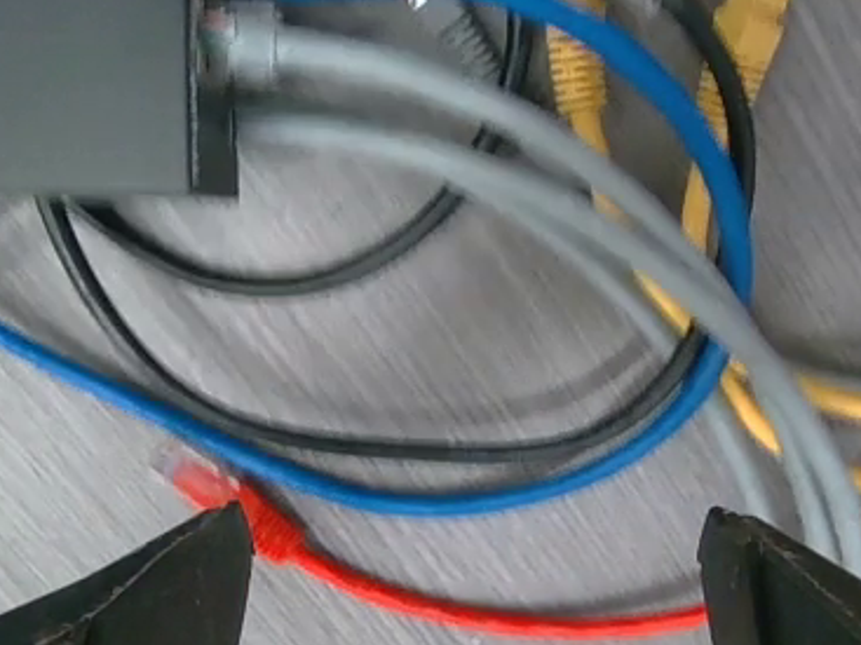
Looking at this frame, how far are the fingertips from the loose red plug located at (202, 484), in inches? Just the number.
4.7
